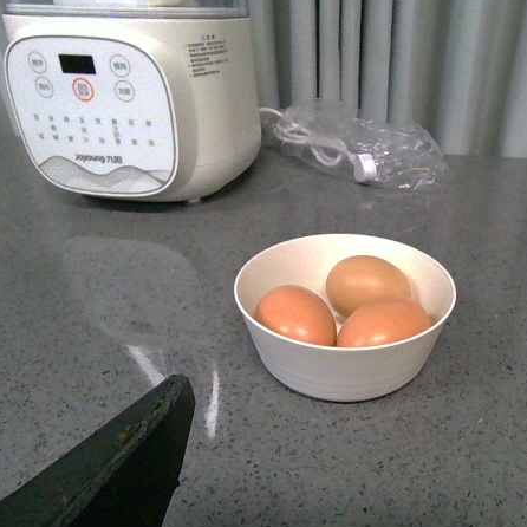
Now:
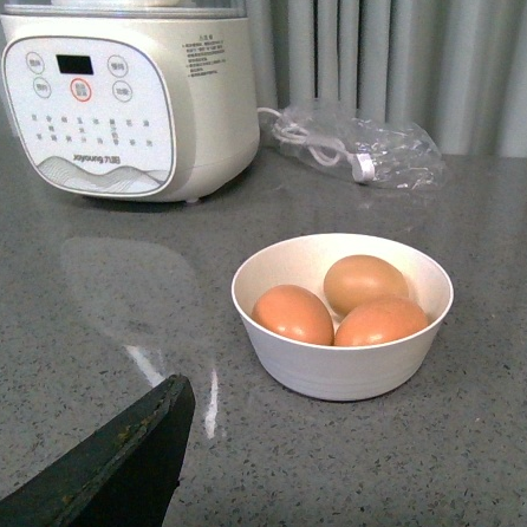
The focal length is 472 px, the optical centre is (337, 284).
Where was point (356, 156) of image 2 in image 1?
[358, 156]
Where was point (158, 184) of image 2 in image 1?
[160, 184]
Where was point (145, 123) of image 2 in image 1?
[147, 123]
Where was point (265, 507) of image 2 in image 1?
[267, 508]
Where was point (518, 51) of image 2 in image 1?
[520, 52]
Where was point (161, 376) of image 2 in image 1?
[163, 376]
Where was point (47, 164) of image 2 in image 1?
[49, 164]
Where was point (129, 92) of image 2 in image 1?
[131, 92]
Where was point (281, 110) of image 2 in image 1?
[283, 110]
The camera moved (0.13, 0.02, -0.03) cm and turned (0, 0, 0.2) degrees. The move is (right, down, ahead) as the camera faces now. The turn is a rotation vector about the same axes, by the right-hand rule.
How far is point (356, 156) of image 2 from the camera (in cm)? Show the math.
In image 1: (358, 156)
Lens distortion: small
With the camera's turn undone = (358, 156) rotated by (0, 0, -0.2) degrees = (358, 156)
Shift in x = 358 - 356 = 2 px, too small to triangulate
Depth by eye ≈ 53.0 cm
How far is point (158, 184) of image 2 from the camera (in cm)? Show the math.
In image 1: (160, 184)
Lens distortion: small
With the camera's turn undone = (160, 184) rotated by (0, 0, -0.2) degrees = (160, 185)
Shift in x = 160 - 158 = 2 px, too small to triangulate
Depth by eye ≈ 41.8 cm
